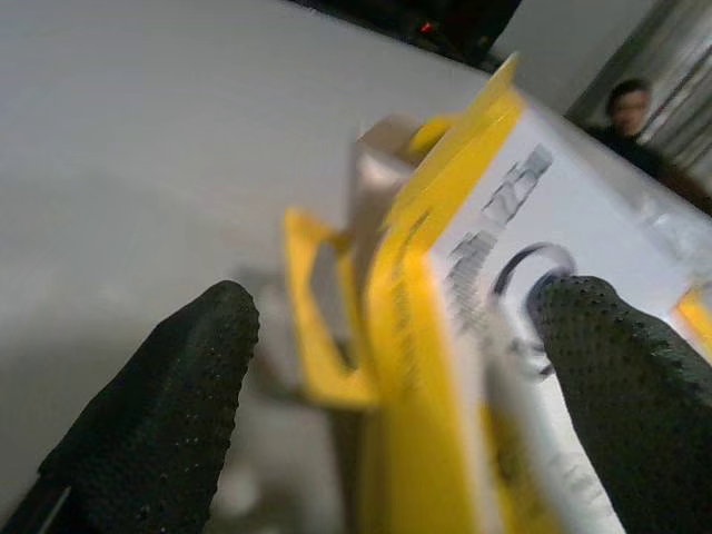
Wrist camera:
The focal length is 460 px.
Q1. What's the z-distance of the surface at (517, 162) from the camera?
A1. 13.0 cm

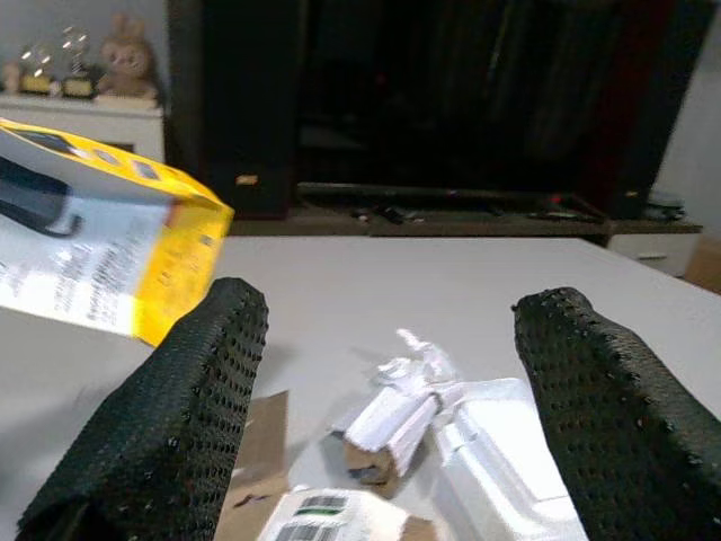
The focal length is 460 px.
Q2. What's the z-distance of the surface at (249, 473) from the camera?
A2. 28.2 cm

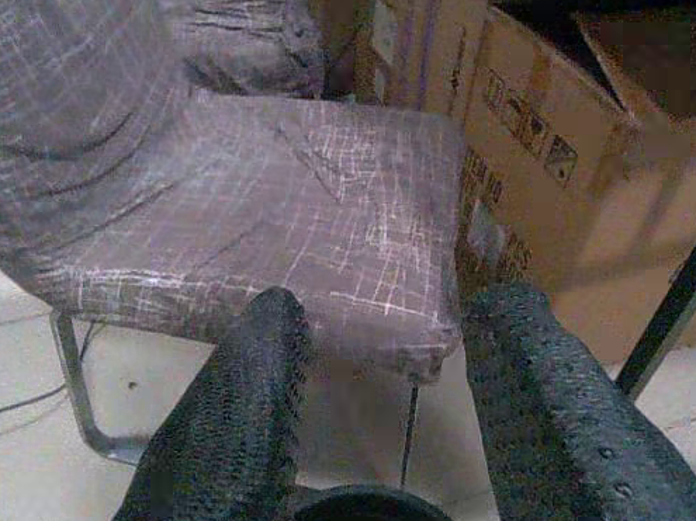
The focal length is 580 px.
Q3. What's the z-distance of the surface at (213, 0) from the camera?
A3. 95.5 cm

